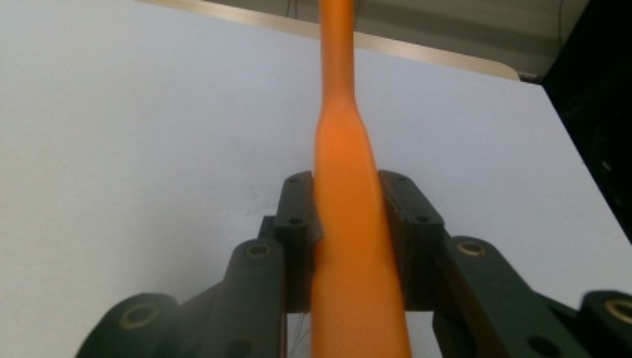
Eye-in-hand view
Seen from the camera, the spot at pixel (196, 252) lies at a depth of 16.0cm.
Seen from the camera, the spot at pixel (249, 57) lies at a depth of 31.2cm.
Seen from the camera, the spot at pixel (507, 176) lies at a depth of 22.9cm.
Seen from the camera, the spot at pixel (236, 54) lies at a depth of 31.4cm.
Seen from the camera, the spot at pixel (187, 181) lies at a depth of 19.2cm.
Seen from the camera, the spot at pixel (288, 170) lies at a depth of 20.9cm.
